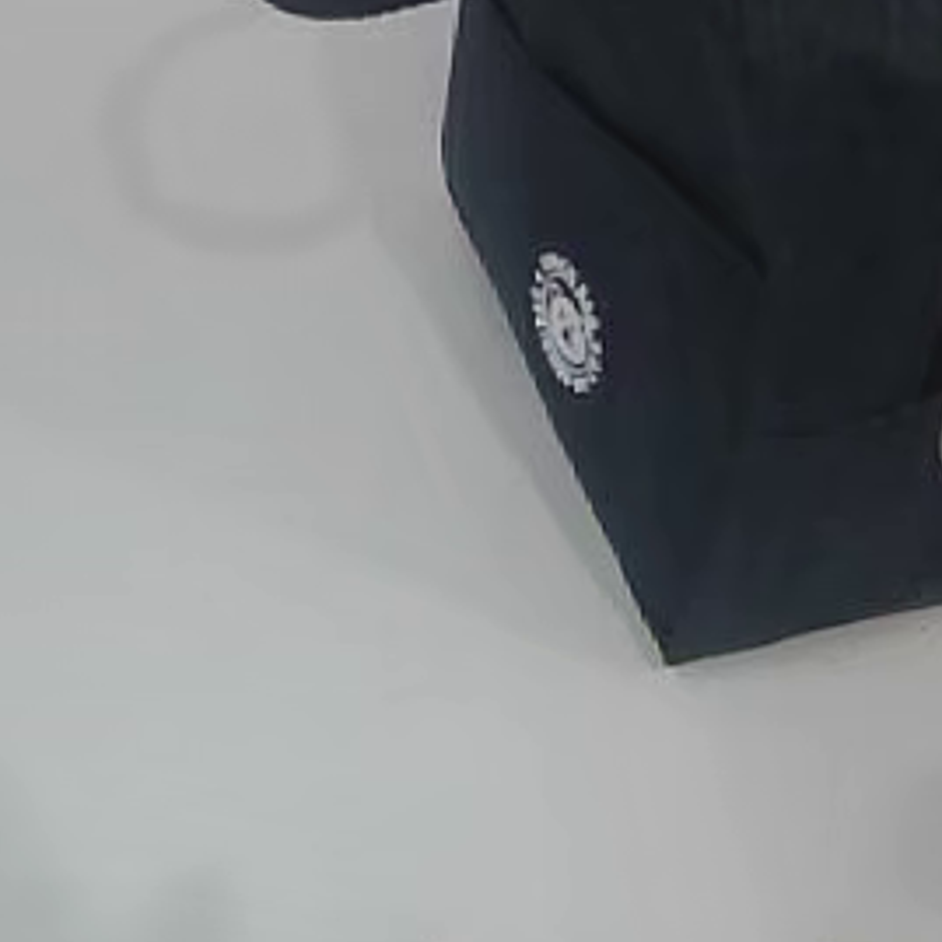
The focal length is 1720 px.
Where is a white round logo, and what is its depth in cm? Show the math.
Location: (565, 313)
Edges: (550, 252), (585, 391)
Size in the image = sqrt((585 - 550)^2 + (391 - 252)^2) = 143 px
True size: about 3.3 cm
Distance = focal length * true size / size in the image = 1720 * 3.3 / 143 = 39.7 cm
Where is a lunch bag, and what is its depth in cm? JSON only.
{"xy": [821, 124], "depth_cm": 31.5}
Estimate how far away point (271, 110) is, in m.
0.547
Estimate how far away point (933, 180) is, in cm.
32.3
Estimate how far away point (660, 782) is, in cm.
40.4
